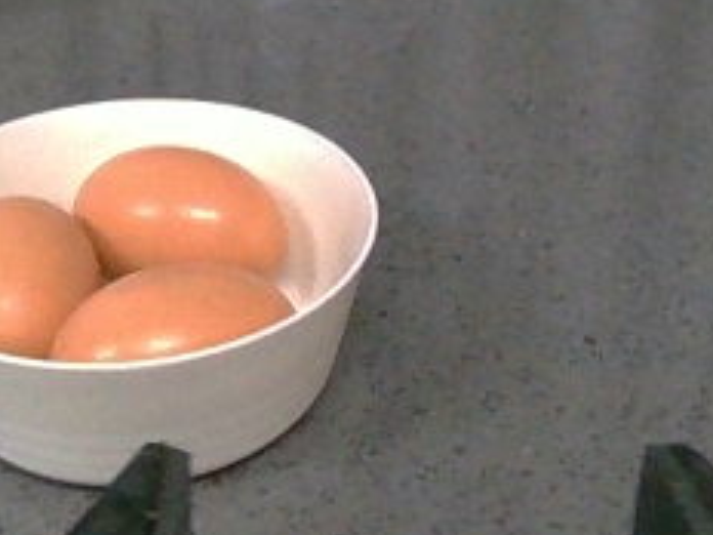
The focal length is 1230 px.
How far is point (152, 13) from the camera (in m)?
0.53
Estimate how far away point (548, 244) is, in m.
0.37
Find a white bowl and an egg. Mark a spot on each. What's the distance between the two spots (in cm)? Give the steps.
White bowl: pixel (66, 419), depth ≈ 25.6 cm
Egg: pixel (170, 309), depth ≈ 26.4 cm
Difference in the image plane ≈ 3.1 cm
Depth difference = 26.4 − 25.6 = 0.8 cm
Straight-line distance = √(difference in the image plane² + depth difference²) = √(3.1² + 0.8²) = 3.2 cm
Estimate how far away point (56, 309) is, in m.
0.28
